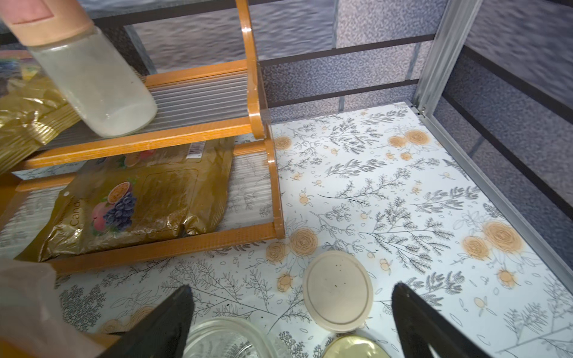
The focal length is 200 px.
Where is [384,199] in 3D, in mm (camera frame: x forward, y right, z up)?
(314, 153, -31)

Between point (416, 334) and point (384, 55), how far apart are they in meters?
0.491

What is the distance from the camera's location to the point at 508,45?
12.30 inches

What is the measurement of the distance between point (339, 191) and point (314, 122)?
0.181 meters

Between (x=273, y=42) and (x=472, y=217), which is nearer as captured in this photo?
(x=472, y=217)

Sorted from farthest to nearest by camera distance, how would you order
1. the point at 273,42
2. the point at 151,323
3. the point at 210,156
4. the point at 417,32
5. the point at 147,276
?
the point at 417,32, the point at 273,42, the point at 210,156, the point at 147,276, the point at 151,323

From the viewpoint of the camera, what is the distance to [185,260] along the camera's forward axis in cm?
28.6

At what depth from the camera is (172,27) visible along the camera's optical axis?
35.2 cm

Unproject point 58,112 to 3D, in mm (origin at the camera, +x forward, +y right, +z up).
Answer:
(208, -229, 62)

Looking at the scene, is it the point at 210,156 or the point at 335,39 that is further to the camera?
the point at 335,39

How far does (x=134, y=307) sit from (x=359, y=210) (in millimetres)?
325

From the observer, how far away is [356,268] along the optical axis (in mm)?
240

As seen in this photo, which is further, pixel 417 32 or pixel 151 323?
pixel 417 32

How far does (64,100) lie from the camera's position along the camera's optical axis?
21.2 centimetres

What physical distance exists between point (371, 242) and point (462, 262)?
0.351 ft

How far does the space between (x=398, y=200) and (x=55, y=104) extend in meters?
0.431

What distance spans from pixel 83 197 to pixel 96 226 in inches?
2.27

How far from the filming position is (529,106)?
29.4 cm

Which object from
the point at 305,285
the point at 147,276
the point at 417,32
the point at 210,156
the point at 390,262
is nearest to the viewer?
the point at 305,285

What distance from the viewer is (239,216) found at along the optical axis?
0.321m

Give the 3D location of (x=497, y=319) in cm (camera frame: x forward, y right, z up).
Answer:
(21.0, 22.5, -14.1)

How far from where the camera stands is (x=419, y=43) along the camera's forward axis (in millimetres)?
426

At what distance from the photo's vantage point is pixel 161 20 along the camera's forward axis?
13.55 inches
